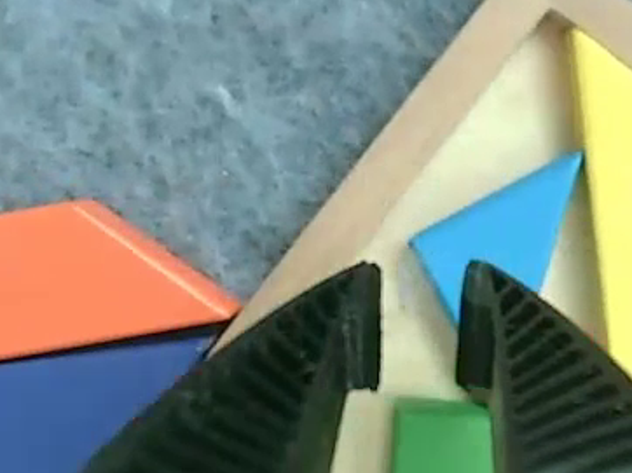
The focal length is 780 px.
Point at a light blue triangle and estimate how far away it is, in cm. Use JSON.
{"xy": [508, 226], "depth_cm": 13.9}
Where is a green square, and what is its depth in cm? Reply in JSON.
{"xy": [439, 472], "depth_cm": 13.7}
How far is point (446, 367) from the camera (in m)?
0.145
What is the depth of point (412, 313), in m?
0.144
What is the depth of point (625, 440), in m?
0.089
